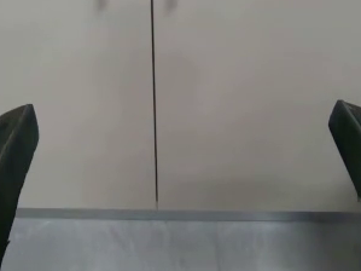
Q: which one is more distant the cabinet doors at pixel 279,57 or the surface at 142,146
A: The surface at 142,146
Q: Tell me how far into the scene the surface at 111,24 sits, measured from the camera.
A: About 47.6 cm
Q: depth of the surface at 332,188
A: About 71.1 cm
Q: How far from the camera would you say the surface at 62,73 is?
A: About 52.2 cm
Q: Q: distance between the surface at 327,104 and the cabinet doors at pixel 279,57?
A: About 11.7 cm
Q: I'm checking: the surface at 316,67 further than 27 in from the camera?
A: No
